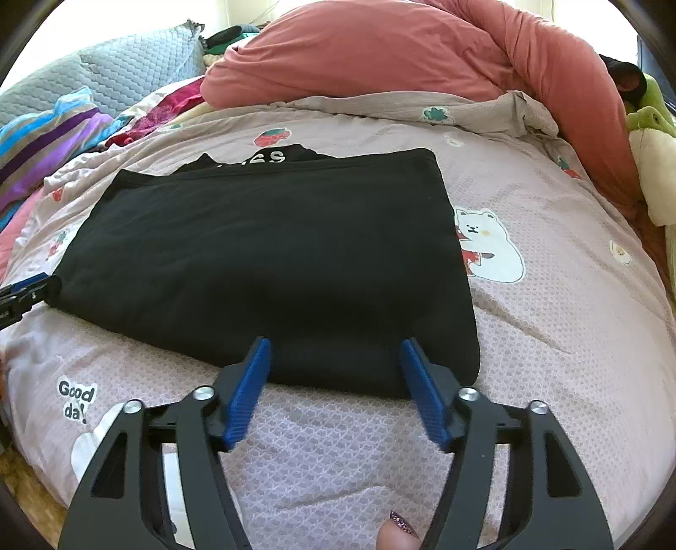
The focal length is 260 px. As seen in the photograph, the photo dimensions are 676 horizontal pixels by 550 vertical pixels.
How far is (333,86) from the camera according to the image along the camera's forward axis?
372 mm

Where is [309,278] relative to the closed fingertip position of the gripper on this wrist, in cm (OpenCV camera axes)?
(-1.5, -3.6, 0.5)

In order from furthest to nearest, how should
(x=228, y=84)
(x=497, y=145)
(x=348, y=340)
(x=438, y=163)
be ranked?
1. (x=228, y=84)
2. (x=497, y=145)
3. (x=438, y=163)
4. (x=348, y=340)

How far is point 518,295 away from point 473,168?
0.186m

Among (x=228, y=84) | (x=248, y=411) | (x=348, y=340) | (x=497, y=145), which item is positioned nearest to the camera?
(x=248, y=411)

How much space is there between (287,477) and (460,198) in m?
0.252

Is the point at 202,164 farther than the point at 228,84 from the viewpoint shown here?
No

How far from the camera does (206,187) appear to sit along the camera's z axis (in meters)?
0.218

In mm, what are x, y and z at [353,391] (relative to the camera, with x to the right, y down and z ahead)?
(8, 53, 112)

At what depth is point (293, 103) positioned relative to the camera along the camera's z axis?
16.62 inches

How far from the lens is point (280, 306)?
0.129m

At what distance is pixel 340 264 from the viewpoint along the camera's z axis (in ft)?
0.460

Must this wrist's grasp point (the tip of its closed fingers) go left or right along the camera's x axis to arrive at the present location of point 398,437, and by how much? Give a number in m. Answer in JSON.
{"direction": "right", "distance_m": 0.027}

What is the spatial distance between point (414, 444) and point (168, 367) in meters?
0.141

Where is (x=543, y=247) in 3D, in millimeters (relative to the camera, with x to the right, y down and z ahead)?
(178, -26, 169)

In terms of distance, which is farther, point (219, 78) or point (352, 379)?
point (219, 78)

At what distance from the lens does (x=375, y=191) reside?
0.608 feet

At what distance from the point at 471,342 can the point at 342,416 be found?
0.072 meters

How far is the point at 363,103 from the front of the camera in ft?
1.172

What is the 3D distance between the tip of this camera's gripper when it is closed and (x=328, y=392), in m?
0.023

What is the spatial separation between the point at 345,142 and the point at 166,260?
26.5 centimetres

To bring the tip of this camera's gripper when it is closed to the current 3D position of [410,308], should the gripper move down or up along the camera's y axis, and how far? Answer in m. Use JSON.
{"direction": "up", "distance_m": 0.021}

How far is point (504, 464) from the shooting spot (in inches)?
3.03

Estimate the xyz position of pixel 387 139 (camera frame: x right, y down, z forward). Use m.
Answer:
(0.070, -0.187, 0.311)

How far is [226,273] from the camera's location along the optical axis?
0.452 ft
